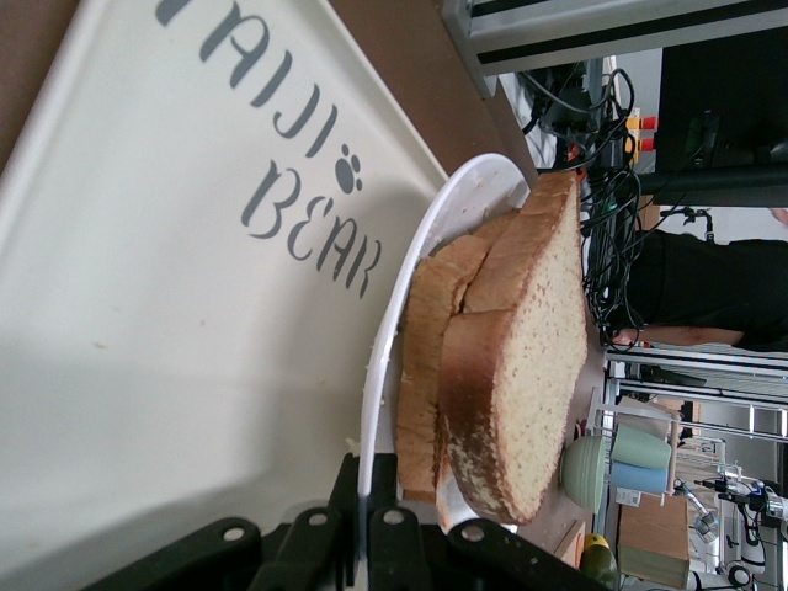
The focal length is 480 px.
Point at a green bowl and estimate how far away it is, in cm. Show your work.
Position in the image: (584, 456)
Endpoints: (582, 437), (582, 506)
Size in pixels = 506 - 437 = 69 px
Physical size ≈ 10.5 cm
Distance from the camera = focal length * physical size / size in pixels = 480 * 10.5 / 69 = 73.0 cm
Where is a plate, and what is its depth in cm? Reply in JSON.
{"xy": [488, 185], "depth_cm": 20.7}
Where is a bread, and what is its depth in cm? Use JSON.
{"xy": [512, 351], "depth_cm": 16.0}
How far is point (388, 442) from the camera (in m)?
0.17
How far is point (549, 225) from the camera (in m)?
0.19
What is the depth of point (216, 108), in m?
0.14
